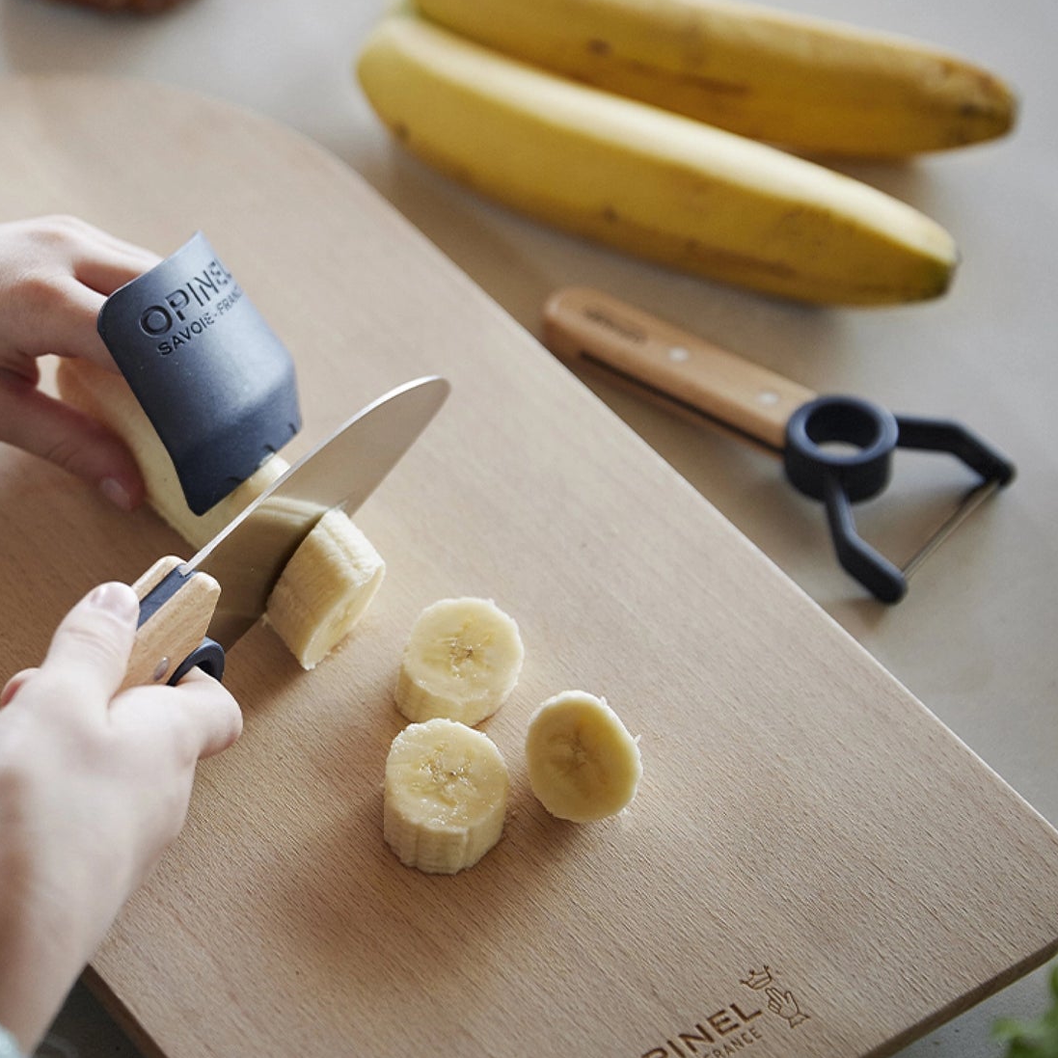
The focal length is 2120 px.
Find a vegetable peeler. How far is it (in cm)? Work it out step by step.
Location: (775, 421)
Opposite edges: (547, 301), (965, 516)
Span in pixels = sqrt((965 - 547)^2 + (516 - 301)^2) = 470 px
Physical span: about 13.5 cm
Distance = focal length * physical span / span in pixels = 2120 * 13.5 / 470 = 60.9 cm
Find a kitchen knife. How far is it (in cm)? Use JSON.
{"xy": [199, 597], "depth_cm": 48.9}
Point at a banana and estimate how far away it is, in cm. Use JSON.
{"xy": [692, 40], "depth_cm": 66.4}
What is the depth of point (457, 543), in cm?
56.3
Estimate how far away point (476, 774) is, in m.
0.508
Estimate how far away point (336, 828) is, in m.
0.514
